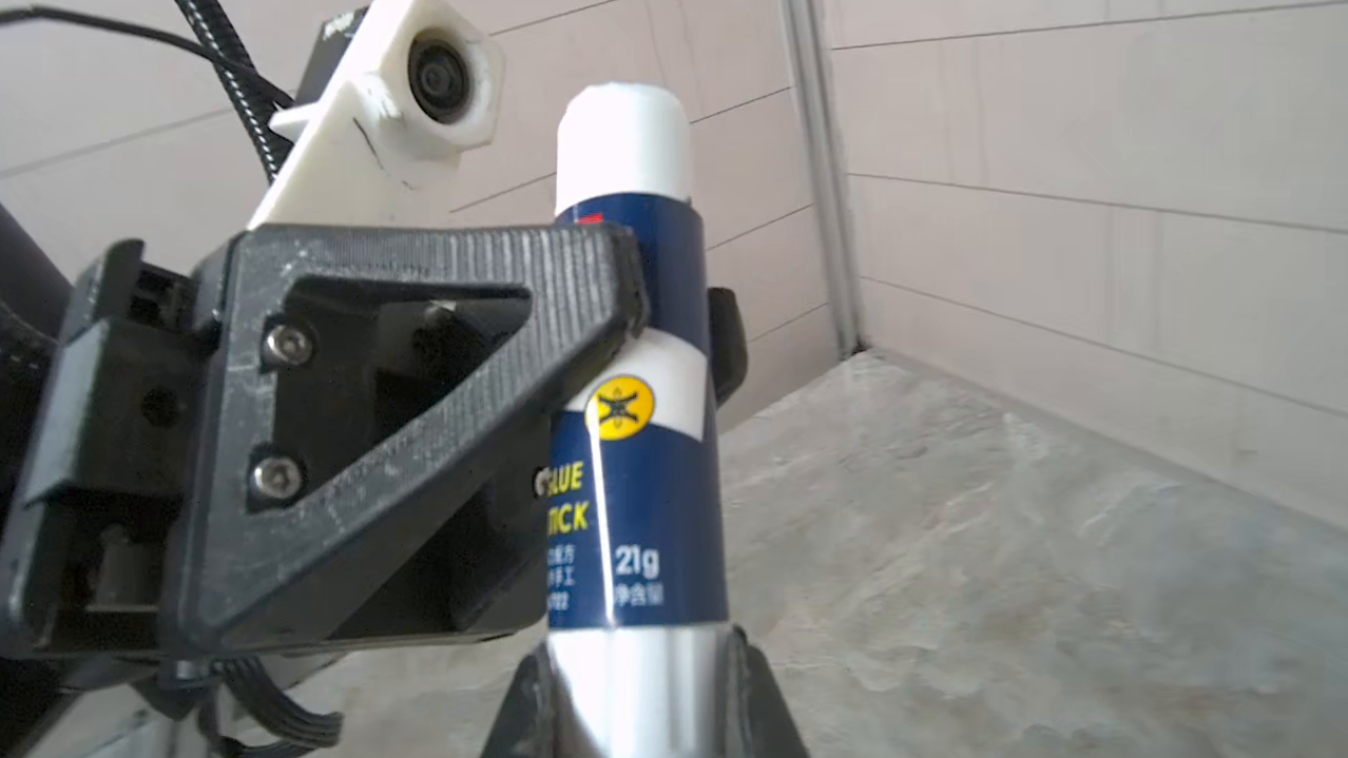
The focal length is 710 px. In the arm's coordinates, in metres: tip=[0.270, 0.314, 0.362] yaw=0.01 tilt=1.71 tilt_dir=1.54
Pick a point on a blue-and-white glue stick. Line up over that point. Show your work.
Blue-and-white glue stick: pixel (637, 539)
Going straight down, the gripper lands at: (638, 695)
Error right in the image: about 0.005 m
Error up in the image: about 0.004 m
Image right, in the arm's axes = (cos(yaw), sin(yaw)) = (cos(0.01), sin(0.01)) = (1.000, 0.010)
Image up, in the arm's axes = (-sin(yaw), cos(yaw)) = (-0.010, 1.000)
Move = error right * image right + error up * image up = 0.005 * (1.000, 0.010) + 0.004 * (-0.010, 1.000) = (0.005, 0.004) m
Target = tip + move = (0.270, 0.314) + (0.005, 0.004) = (0.275, 0.318) m
Distance to move = sqrt(0.005^2 + 0.004^2) = 0.006 m
Lined up to begin with (within 0.02 m)? 0.006 < 0.02, so yes
